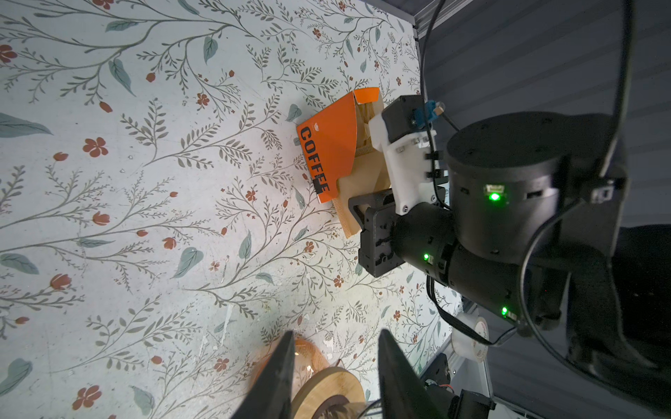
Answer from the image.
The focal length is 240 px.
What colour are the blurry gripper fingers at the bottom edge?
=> Dark grey or black
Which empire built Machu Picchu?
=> The Inca Empire
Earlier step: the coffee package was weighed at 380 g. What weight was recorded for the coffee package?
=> 380 g
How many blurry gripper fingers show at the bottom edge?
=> Two gripper fingers show at the bottom edge.
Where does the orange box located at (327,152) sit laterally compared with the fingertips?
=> 0.3in left
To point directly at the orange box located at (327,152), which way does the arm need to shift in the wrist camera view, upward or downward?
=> up
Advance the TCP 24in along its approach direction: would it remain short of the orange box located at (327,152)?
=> no
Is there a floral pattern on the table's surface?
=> Yes, the surface has a pattern of flowers and leaves.
